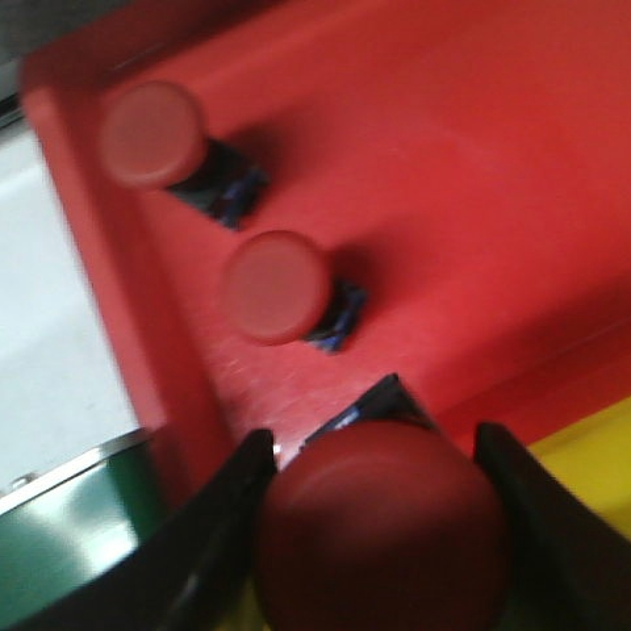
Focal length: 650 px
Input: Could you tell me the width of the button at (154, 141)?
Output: To grasp the button at (154, 141), the gripper must open about 0.04 metres.
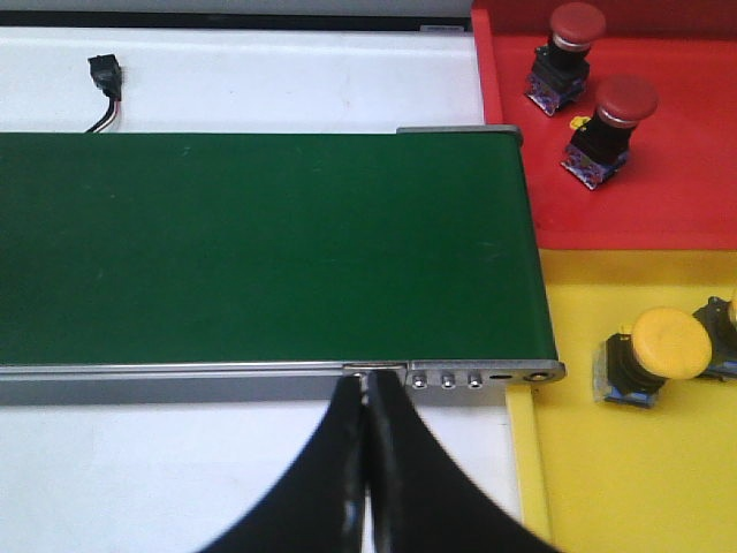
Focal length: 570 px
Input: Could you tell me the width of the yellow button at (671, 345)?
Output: To grasp the yellow button at (671, 345), the gripper must open about 0.04 metres.
